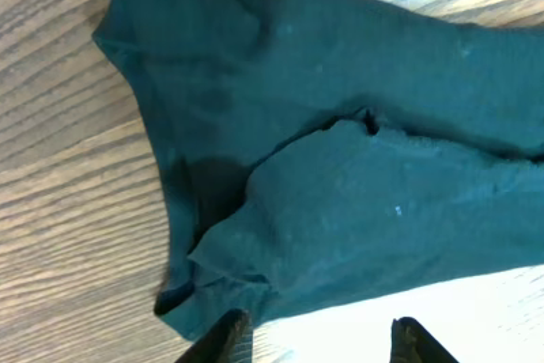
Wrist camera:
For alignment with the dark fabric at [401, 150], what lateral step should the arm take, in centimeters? 3.7 cm to the right
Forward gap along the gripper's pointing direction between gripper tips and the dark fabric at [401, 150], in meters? 0.123 m
